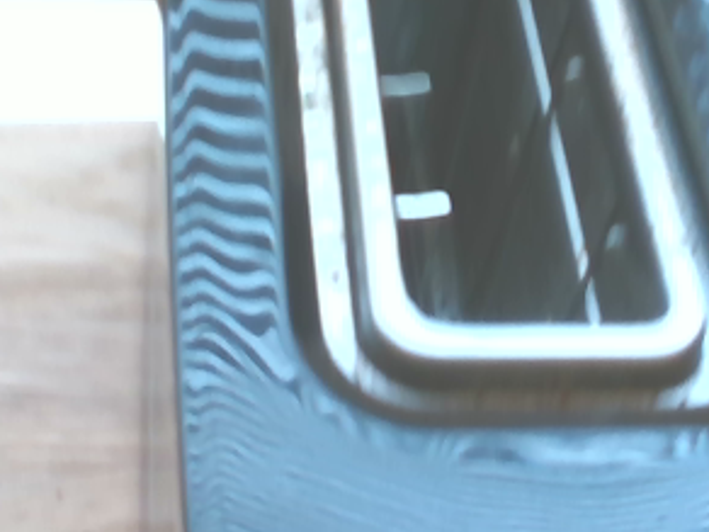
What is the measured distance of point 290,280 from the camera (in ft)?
0.523

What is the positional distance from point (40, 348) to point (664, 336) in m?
0.176

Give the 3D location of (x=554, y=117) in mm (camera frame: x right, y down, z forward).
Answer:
(28, -21, 207)

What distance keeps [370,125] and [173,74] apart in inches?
0.95

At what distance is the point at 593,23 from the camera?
7.68 inches

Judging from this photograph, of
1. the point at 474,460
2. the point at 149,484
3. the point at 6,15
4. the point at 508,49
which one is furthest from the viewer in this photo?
the point at 6,15

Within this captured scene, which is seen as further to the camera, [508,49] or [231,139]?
[508,49]

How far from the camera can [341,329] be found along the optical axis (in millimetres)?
158

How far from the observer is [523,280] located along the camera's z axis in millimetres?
218

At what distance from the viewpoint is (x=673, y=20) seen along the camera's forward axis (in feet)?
0.628

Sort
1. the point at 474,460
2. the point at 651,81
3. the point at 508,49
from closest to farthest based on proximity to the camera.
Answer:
the point at 474,460
the point at 651,81
the point at 508,49

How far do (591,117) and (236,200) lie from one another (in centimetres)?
5.5

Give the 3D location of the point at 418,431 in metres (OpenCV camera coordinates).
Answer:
(0.006, 0.017, 0.153)

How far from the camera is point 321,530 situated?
0.475 ft

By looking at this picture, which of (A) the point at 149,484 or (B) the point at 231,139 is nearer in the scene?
(B) the point at 231,139

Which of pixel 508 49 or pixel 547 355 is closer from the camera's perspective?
pixel 547 355

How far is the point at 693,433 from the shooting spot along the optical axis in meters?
0.158

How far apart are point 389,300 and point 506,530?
2.7 centimetres

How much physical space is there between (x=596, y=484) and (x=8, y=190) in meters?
0.208

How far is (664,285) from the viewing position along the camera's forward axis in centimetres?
17.1

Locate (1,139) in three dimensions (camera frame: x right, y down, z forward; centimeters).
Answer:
(-8.2, -2.9, 33.7)

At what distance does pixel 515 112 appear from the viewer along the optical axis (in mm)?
223
